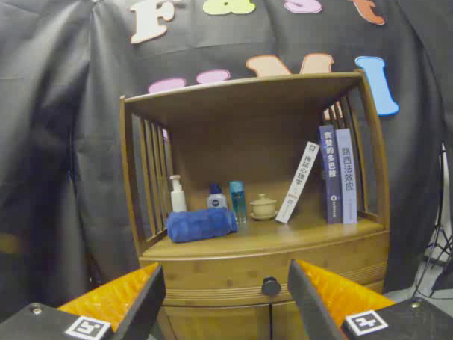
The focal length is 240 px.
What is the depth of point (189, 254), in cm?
46.9
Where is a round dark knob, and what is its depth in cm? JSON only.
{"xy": [269, 287], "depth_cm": 43.6}
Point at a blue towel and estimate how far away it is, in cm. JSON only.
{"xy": [206, 223], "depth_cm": 57.4}
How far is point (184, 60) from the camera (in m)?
0.874
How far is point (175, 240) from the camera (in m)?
0.545
